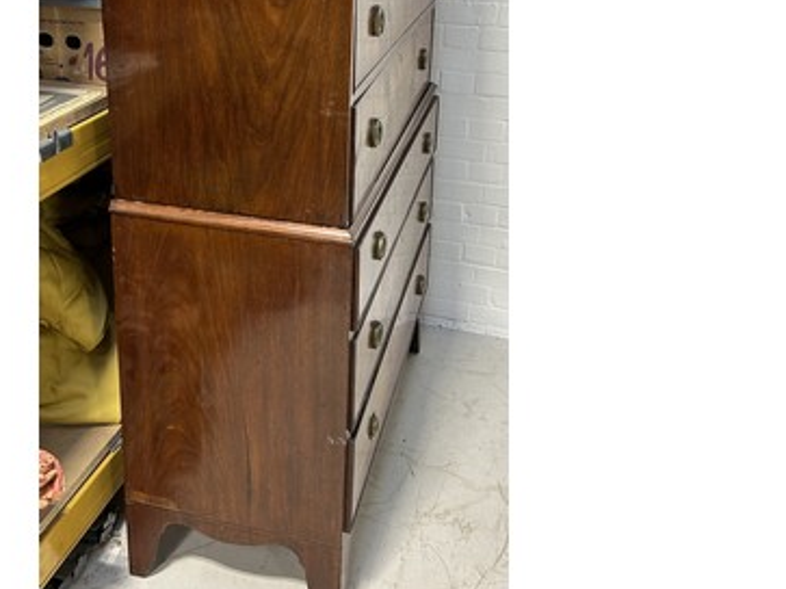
Let me know the depth of the yellow fabric bundle near (74, 336). (in meters)
3.2 meters
For the log: distance between the yellow fabric bundle near (74, 336) and the cardboard box near (72, 33), in meters?
0.7 meters
What's the distance to the cardboard box near (72, 33) from the camera position, in meters?
3.1 meters
What is the true 3D distance from the chest of drawers near (263, 57) to the point at (312, 295), in meters?
0.5 meters
Which of these is closer to the viewer: the point at (312, 295) or the point at (449, 254)?
the point at (312, 295)
How far does the point at (349, 213) sit from the point at (306, 113), in meters?
0.2 meters
